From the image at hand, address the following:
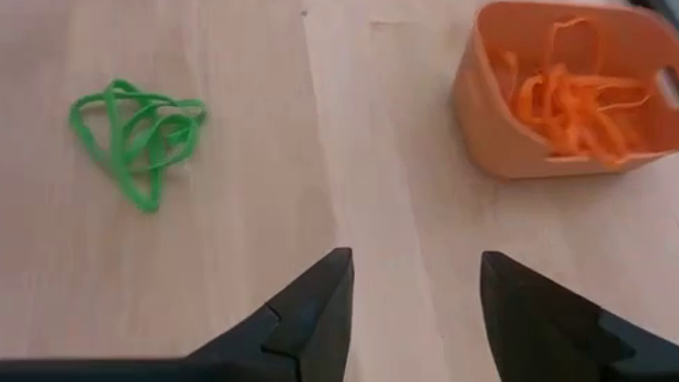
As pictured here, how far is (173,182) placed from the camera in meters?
0.245

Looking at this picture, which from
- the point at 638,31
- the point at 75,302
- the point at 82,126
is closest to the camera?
the point at 75,302

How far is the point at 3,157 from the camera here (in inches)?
9.34

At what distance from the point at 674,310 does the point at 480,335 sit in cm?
13.1

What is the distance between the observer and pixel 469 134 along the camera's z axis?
27.2 cm

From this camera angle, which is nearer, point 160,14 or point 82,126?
point 82,126

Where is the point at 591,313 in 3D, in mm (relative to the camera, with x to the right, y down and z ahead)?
(41, 20, 70)

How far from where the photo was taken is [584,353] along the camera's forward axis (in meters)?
0.060

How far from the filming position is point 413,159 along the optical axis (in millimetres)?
274

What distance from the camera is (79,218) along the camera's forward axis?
230 millimetres

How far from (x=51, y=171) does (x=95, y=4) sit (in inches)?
4.61

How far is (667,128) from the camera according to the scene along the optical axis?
280 millimetres

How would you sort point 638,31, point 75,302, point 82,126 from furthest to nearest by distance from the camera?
point 638,31 > point 82,126 > point 75,302

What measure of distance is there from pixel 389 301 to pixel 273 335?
0.177 meters

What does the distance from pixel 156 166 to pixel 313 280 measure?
0.604 ft

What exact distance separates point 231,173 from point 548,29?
0.716 feet

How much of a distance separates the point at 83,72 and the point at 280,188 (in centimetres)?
13.1

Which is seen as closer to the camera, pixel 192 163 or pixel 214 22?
pixel 192 163

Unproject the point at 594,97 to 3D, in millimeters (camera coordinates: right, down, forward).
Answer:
(177, -65, 294)

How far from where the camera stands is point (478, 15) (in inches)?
9.88

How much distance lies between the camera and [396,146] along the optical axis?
0.906ft

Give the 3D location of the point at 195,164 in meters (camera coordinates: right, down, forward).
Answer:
(-0.078, -0.014, 0.251)
